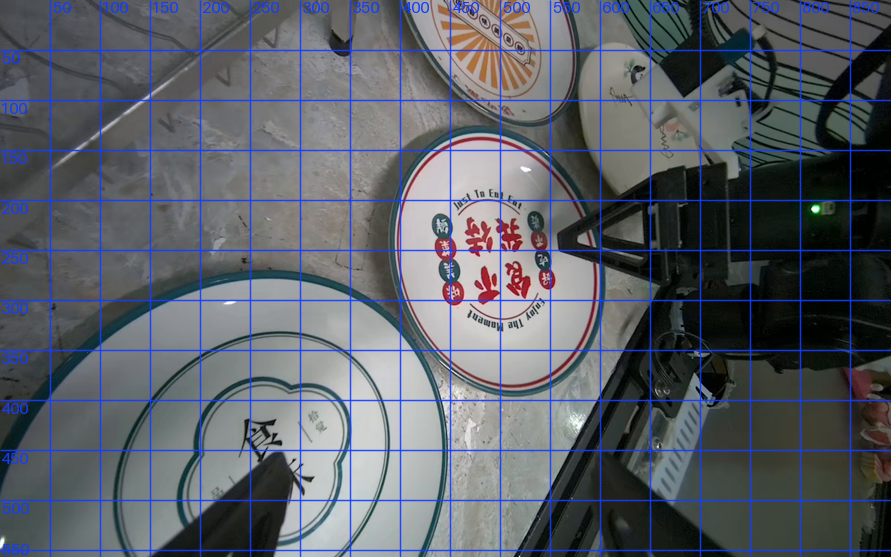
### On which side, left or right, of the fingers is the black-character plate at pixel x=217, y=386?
In the photo, the black-character plate at pixel x=217, y=386 is found to the left of the gripper.

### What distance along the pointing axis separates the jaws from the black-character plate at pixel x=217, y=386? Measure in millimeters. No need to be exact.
For the fingertips to be even with the black-character plate at pixel x=217, y=386, the arm must advance 73 mm.

